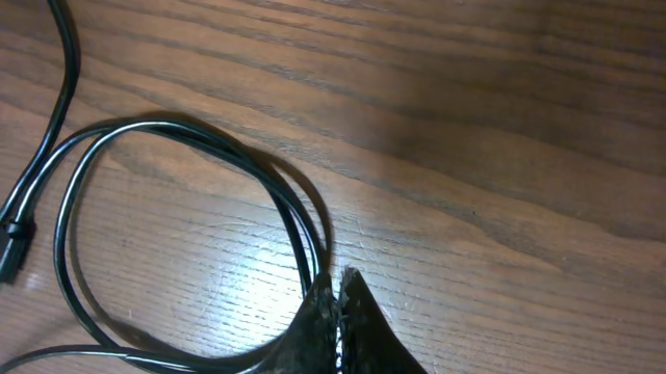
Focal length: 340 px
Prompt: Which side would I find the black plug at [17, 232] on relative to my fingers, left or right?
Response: left

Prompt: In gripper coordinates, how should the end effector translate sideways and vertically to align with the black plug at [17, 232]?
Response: left 16.0 centimeters, down 2.2 centimeters

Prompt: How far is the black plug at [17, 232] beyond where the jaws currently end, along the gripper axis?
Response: 7.3 centimeters

